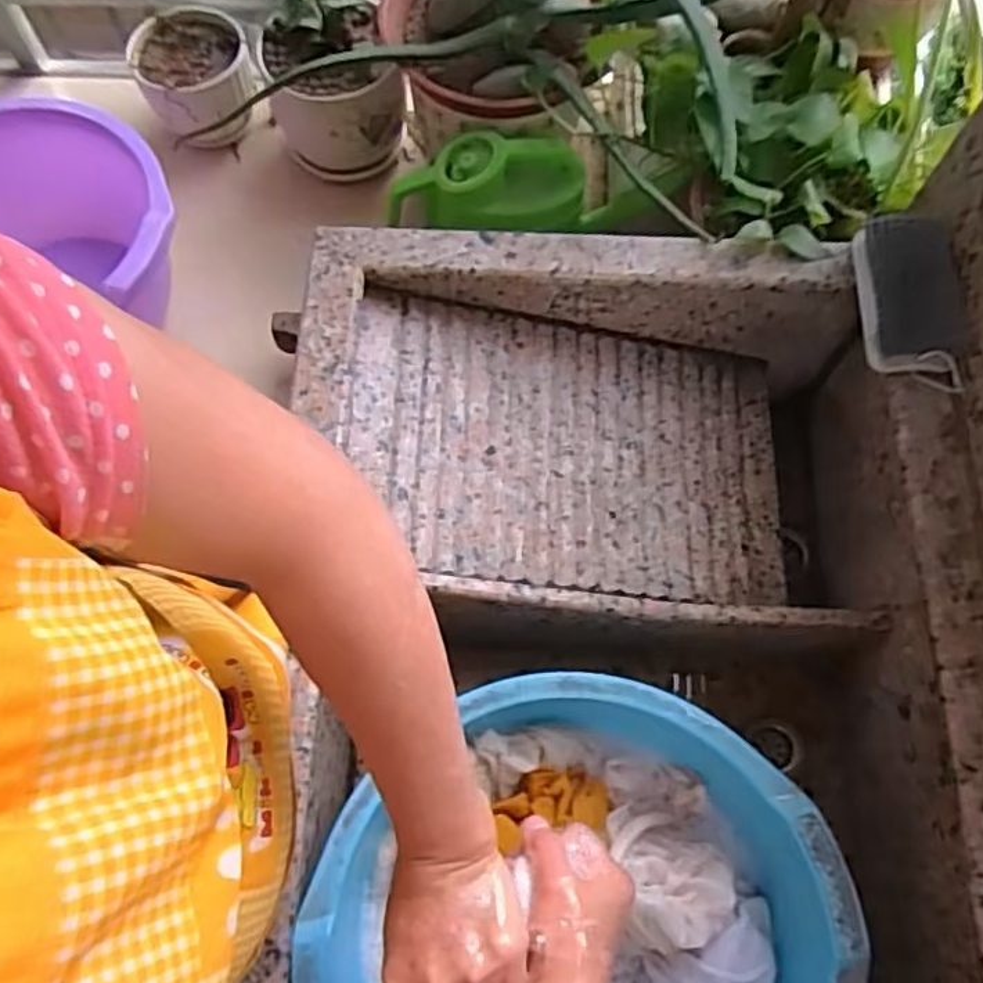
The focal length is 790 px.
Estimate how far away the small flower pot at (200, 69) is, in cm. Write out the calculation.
Opposite edges: (192, 7), (192, 145)
Physical size ≈ 17.6 cm
Size in pixels = 145 - 7 = 138 px
Depth = focal length * physical size / size in pixels = 790 * 17.6 / 138 = 100.8 cm
